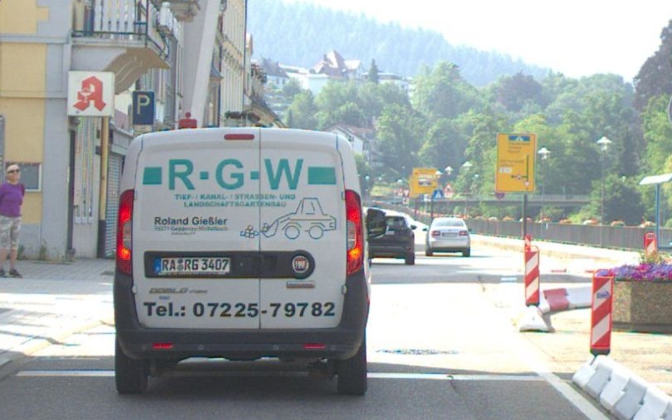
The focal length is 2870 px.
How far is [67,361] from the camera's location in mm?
23067

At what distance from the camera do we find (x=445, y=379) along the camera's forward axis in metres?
21.4

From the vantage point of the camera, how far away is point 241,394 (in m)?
19.6

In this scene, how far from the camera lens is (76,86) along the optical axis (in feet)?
172

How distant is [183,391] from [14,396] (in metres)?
1.19

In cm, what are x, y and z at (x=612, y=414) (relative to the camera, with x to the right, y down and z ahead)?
(179, 132, 1863)

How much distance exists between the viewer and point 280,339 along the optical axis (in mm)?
19045

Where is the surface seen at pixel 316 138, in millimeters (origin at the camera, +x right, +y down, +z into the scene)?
(-131, -476, 19208)

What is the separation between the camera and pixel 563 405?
63.1 feet

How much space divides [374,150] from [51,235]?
110 feet

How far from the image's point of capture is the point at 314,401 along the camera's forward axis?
19.3m

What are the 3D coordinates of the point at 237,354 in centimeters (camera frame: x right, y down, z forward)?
(-66, 95, 1904)

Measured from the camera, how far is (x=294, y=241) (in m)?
19.1

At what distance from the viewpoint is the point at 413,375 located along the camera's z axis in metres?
21.7

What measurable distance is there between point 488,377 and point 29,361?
12.6 ft
